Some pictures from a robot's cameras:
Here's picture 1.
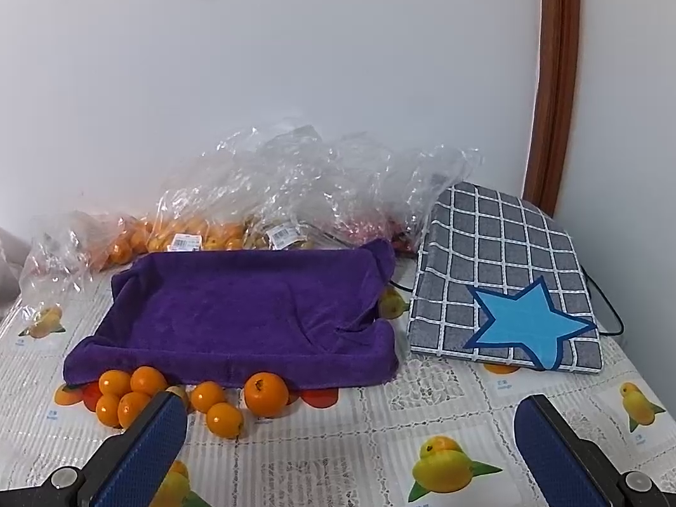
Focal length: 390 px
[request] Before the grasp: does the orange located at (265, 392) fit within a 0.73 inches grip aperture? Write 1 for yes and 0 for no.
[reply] 0
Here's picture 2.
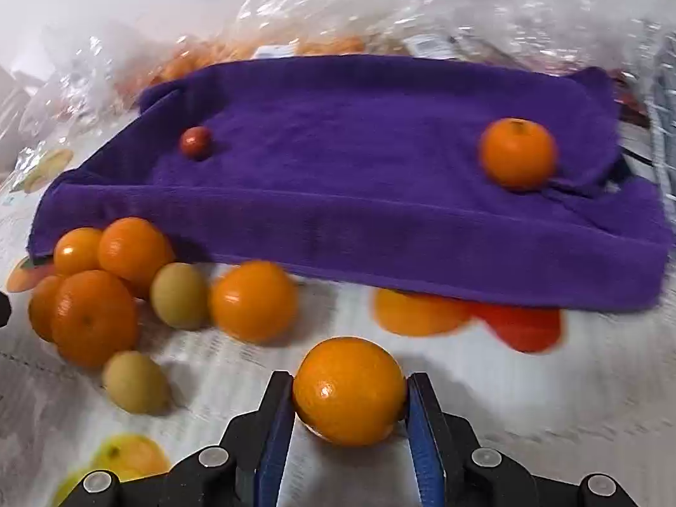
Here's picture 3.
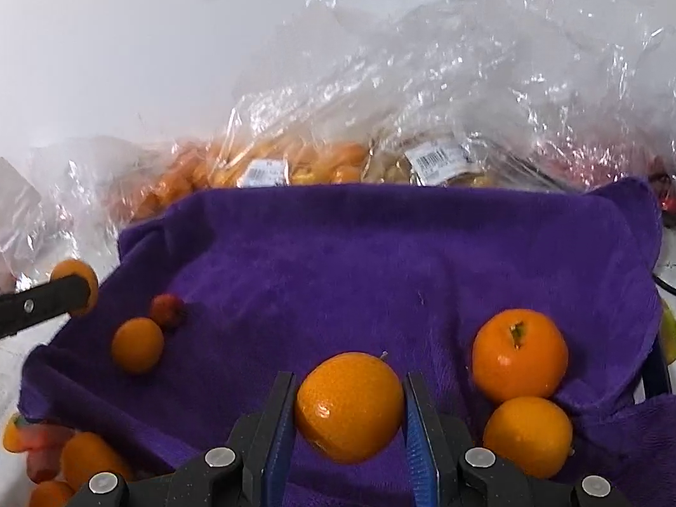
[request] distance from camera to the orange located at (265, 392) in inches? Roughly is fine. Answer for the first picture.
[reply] 13
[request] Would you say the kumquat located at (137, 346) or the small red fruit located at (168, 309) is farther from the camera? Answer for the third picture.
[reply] small red fruit
